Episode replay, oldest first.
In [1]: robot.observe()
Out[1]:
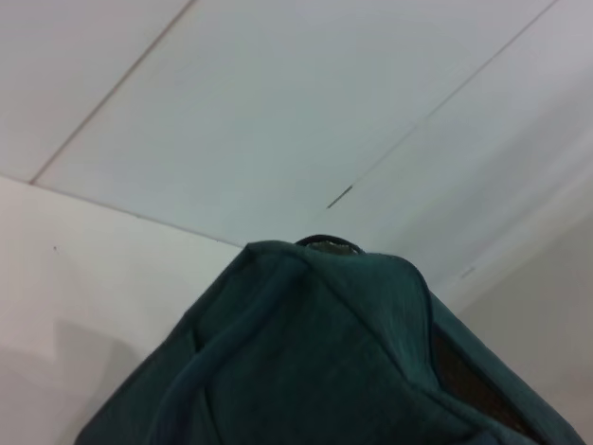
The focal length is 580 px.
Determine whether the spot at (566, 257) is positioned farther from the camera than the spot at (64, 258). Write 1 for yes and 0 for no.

1

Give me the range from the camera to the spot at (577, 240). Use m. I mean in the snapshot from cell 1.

Approximately 1.70 meters

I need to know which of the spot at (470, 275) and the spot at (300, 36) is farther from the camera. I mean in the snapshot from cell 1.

The spot at (470, 275)

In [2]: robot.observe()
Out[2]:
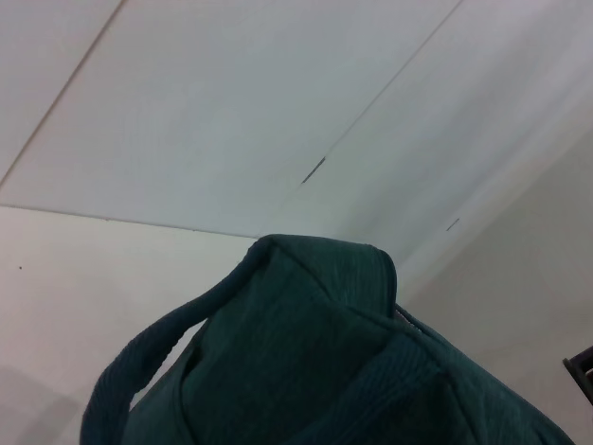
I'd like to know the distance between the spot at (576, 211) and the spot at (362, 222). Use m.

Approximately 0.96 meters

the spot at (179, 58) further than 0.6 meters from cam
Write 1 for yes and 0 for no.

0

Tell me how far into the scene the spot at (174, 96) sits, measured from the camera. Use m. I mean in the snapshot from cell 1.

Approximately 0.47 meters

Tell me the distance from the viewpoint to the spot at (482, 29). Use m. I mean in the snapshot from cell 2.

Approximately 0.76 meters

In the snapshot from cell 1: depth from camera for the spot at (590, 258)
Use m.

Approximately 1.68 meters

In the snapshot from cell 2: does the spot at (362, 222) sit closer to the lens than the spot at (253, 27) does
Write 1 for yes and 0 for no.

0

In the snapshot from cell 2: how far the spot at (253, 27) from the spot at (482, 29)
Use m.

Approximately 0.40 meters

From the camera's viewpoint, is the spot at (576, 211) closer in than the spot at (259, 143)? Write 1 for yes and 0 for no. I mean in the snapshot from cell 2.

0

